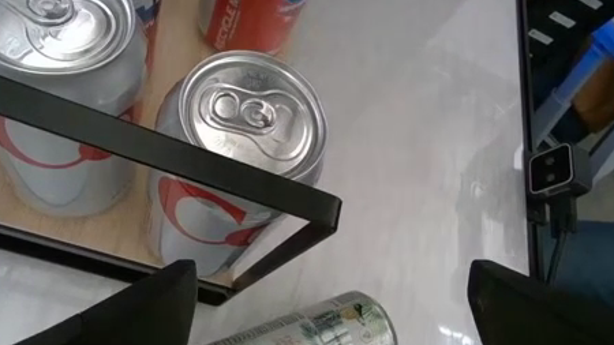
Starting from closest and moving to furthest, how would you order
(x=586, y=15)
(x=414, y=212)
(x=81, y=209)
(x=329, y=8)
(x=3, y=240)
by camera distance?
1. (x=81, y=209)
2. (x=3, y=240)
3. (x=414, y=212)
4. (x=329, y=8)
5. (x=586, y=15)

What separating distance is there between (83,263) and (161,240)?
83 millimetres

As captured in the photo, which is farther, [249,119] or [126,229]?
[126,229]

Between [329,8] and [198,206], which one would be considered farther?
[329,8]

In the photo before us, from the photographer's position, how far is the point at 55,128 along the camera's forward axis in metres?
0.114

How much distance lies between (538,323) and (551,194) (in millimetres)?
386

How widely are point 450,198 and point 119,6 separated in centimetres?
32.7

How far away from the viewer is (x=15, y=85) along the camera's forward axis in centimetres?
11.3

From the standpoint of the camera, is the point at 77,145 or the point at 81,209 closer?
the point at 77,145

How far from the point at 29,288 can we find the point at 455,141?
14.75 inches

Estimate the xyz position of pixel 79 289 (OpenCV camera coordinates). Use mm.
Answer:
(-138, 71, 257)

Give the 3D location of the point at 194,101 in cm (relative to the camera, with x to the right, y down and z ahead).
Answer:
(-3.8, -2.4, 15.1)

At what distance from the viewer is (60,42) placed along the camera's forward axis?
0.459 feet

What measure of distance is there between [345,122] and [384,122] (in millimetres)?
41

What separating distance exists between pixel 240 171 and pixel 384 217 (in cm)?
25.4

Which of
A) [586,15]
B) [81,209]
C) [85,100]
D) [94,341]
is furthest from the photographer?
[586,15]

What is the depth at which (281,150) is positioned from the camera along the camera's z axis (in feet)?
0.509

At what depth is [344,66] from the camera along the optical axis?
0.420 metres

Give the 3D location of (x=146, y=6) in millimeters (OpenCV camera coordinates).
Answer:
(-77, -79, 212)

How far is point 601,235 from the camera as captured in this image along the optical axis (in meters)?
0.807

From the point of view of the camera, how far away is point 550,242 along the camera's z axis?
415 millimetres

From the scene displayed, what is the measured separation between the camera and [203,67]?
15.7 cm

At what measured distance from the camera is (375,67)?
435 mm
